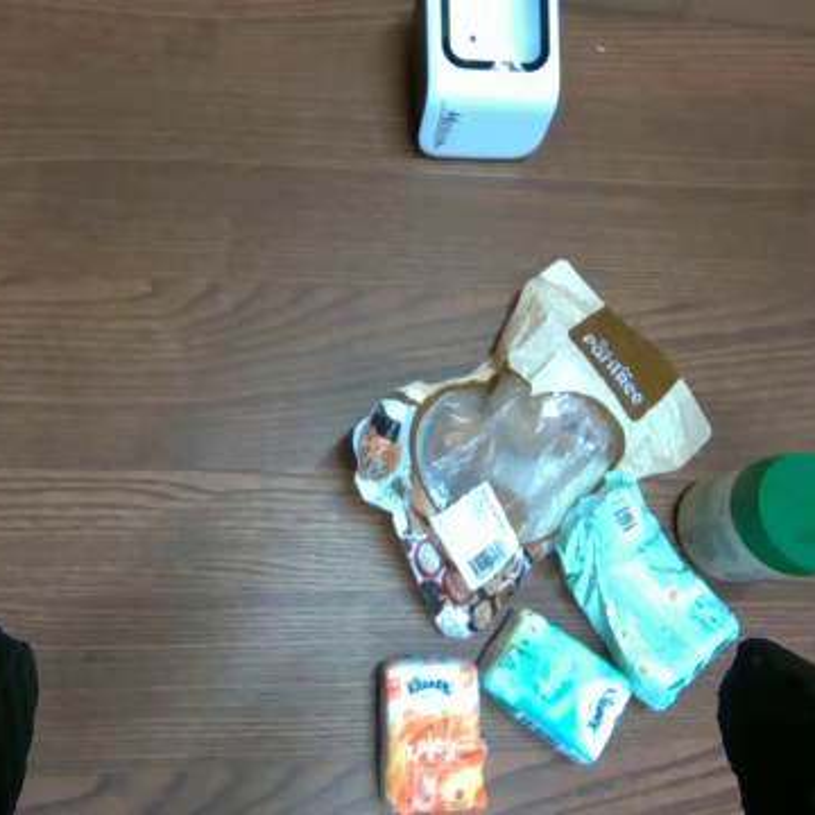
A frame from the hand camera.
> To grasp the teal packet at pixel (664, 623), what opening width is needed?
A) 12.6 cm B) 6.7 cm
B
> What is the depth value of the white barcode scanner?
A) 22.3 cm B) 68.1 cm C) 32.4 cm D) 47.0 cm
D
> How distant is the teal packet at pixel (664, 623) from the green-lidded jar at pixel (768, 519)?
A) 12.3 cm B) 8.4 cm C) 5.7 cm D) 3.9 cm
B
